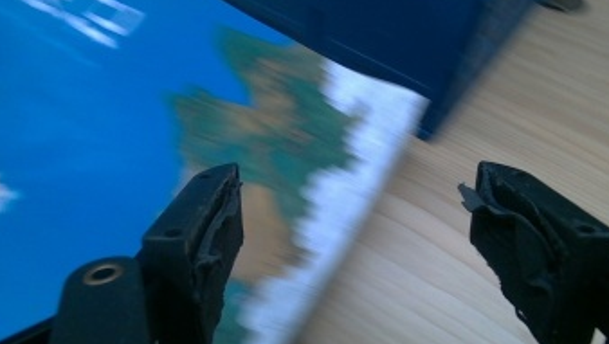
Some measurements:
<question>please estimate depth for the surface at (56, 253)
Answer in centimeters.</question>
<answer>I'd say 13 centimeters.</answer>
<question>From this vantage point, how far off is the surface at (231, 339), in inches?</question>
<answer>Depth: 6 inches.</answer>
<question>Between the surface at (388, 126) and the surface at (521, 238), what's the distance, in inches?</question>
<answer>approx 4 inches</answer>
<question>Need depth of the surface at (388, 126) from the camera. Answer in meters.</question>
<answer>Approximately 0.18 meters.</answer>
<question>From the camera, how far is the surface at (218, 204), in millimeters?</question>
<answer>84 millimeters from the camera.</answer>
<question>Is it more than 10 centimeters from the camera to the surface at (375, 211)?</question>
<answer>Yes.</answer>
